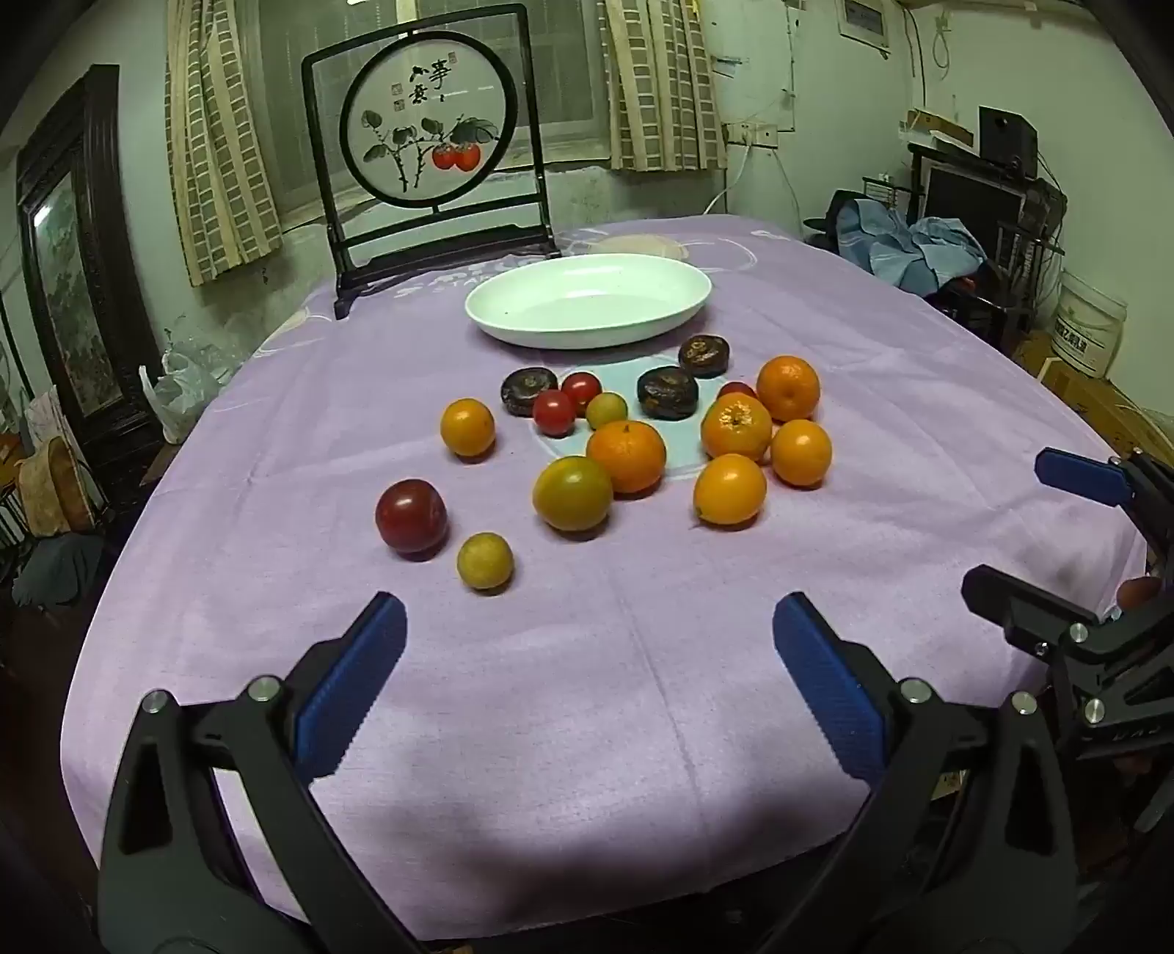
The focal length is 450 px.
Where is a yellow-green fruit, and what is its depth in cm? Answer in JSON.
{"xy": [486, 558], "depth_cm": 19.7}
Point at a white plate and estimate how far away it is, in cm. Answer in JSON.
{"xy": [585, 299], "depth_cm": 47.6}
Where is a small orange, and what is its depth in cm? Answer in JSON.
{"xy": [800, 448], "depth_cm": 22.4}
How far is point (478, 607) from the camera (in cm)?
19.8
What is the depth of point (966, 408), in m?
0.271
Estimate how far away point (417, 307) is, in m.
0.523
